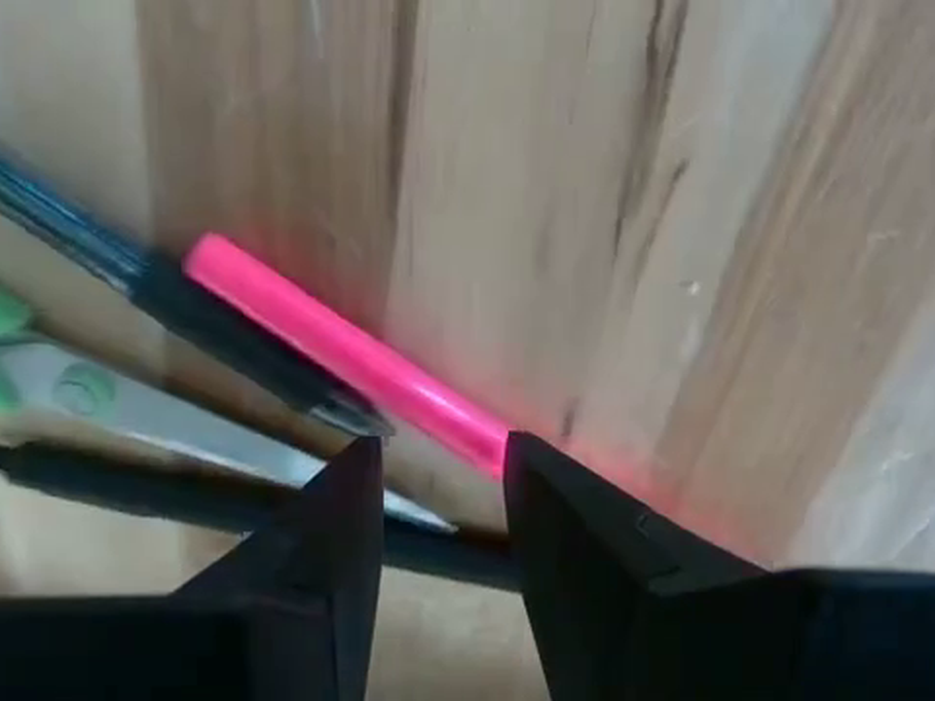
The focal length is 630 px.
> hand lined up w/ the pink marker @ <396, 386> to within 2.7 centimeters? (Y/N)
Y
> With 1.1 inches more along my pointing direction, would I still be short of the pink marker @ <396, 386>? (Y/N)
N
